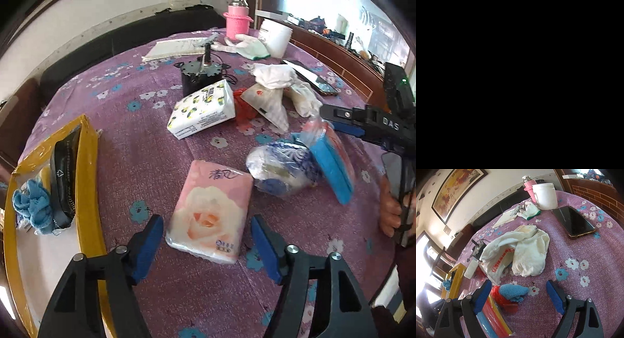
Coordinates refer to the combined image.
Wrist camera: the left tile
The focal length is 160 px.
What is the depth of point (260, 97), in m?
0.170
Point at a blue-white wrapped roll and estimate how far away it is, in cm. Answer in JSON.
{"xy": [281, 166], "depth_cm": 13.2}
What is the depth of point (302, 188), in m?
0.148
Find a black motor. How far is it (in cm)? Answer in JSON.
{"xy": [200, 75], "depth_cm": 16.9}
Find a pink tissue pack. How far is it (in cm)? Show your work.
Pixel: (210, 205)
Edge pixels: (178, 200), (245, 222)
Span in pixels = √((245 - 178)² + (222 - 200)²) = 71 px
Real span ≈ 5.3 cm
Distance from the camera = focal length · real span / span in pixels = 160 · 5.3 / 71 = 11.9 cm
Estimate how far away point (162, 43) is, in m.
0.392
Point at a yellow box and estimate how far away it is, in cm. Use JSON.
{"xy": [89, 166], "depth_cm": 14.7}
